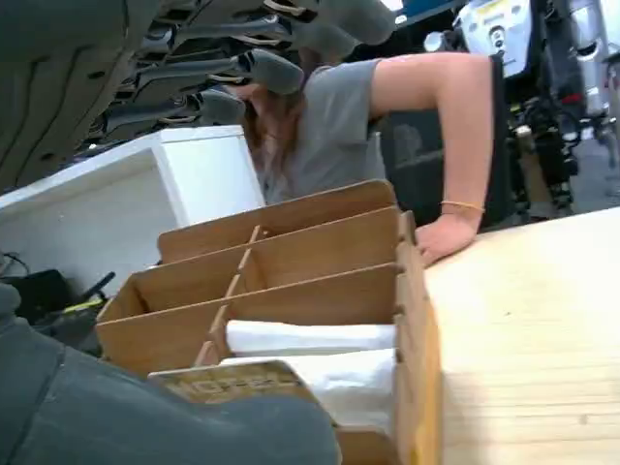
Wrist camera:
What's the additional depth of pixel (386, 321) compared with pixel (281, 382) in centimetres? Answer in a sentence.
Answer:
Measured from the camera, pixel (386, 321) sits behind pixel (281, 382) by 8.4 cm.
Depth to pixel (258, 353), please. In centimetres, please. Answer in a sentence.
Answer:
From the lens, pixel (258, 353) is about 20.6 cm away.
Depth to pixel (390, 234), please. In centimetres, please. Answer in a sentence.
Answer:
In this image, the depth of pixel (390, 234) is roughly 24.7 cm.
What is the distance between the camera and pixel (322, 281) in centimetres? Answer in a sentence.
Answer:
Pixel (322, 281) is at a depth of 21.2 cm.
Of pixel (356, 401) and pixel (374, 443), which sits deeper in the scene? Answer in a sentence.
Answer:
Looking at pixel (356, 401) and pixel (374, 443), the one further back is pixel (356, 401).
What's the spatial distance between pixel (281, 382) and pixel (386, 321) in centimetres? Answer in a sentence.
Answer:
Pixel (281, 382) and pixel (386, 321) are 9.6 cm apart.
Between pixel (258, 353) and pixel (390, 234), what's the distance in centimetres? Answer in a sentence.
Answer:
The straight-line distance between pixel (258, 353) and pixel (390, 234) is 10.1 cm.
